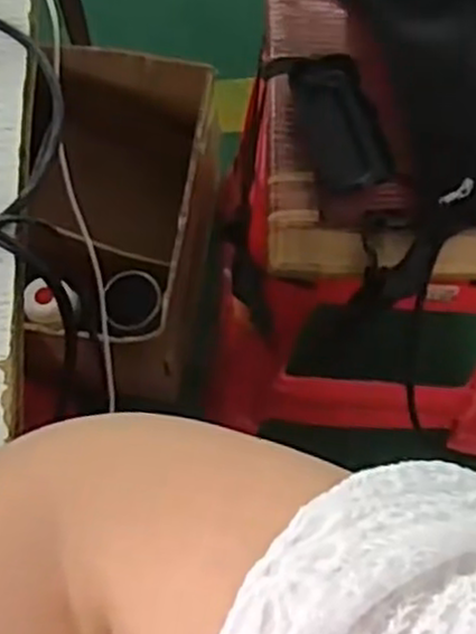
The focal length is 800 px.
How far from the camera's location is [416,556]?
0.19 metres

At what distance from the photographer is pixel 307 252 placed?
0.55 m

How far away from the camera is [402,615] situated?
19.0cm

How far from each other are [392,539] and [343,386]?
0.67 metres

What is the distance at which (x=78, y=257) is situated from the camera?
2.972 ft

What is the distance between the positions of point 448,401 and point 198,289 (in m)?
0.31

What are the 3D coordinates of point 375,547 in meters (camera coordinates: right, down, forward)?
(0.033, 0.054, 0.199)

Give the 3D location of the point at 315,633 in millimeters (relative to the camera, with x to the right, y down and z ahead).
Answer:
(18, 71, 191)

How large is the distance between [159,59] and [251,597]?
822 millimetres

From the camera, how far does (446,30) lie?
0.54m

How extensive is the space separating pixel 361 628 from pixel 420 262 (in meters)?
0.38

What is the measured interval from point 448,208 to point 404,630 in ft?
1.29

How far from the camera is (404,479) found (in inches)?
8.87

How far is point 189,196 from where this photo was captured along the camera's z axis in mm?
869

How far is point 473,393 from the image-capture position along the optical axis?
856mm

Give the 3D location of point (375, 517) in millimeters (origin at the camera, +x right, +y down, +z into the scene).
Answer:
(35, 50, 210)

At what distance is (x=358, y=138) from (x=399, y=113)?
1.70 inches

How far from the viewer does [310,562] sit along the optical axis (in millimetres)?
204
